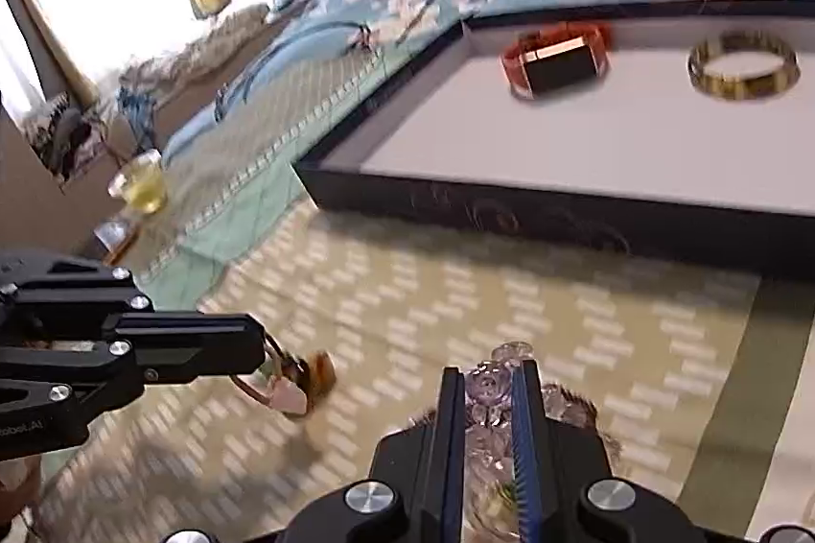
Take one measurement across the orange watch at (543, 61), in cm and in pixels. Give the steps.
Actual span: about 6.8 cm
Opposite edges: (505, 73), (610, 43)
Span in pixels = sqrt((610 - 505)^2 + (73 - 43)^2) = 109 px
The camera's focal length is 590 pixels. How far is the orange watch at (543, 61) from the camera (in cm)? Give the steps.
Depth = focal length * actual span / span in pixels = 590 * 6.8 / 109 = 36.8 cm
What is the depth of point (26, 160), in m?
1.581
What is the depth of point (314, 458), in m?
0.207
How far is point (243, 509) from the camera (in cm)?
19.7
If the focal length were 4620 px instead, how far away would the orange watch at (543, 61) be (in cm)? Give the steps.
Depth = focal length * actual span / span in pixels = 4620 * 6.8 / 109 = 288.2 cm
